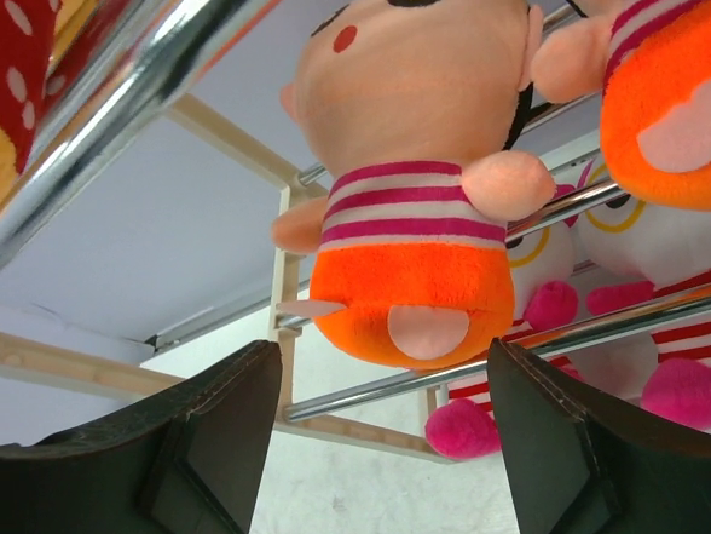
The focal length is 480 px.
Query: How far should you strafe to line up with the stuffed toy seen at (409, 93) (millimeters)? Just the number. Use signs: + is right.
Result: +12
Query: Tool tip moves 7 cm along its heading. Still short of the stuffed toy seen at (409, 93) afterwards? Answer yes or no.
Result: yes
